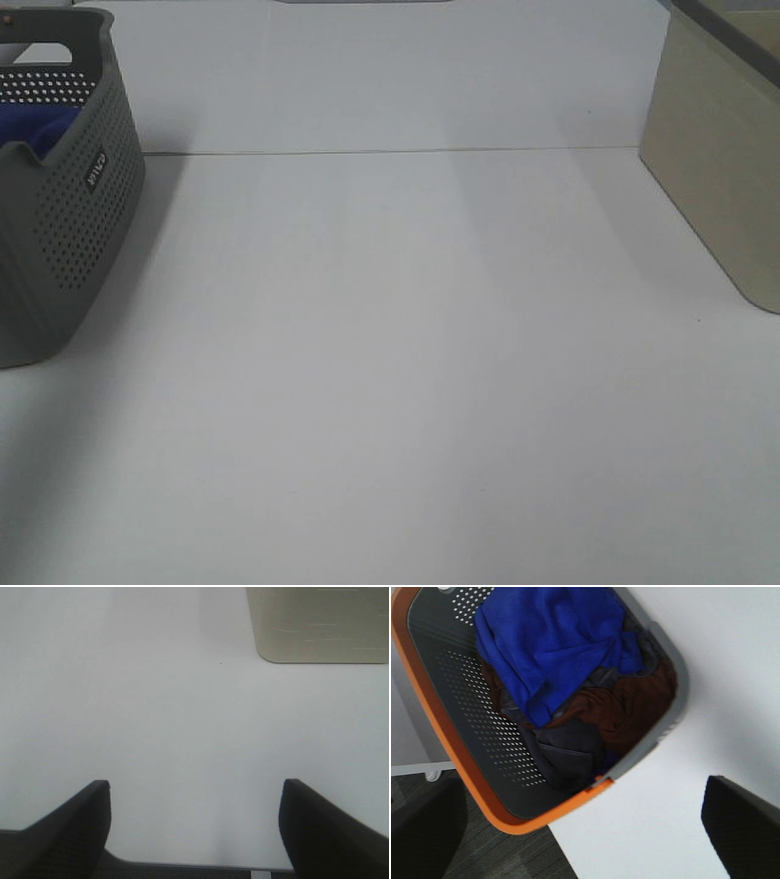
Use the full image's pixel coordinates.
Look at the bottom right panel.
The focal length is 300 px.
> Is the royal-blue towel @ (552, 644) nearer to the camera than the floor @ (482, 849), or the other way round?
royal-blue towel
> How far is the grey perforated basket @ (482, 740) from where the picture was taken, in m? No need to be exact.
0.41
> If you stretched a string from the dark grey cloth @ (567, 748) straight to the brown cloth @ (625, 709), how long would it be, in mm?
100
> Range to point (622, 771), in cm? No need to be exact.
27
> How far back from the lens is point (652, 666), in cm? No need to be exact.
40
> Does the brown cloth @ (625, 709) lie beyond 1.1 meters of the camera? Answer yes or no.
no
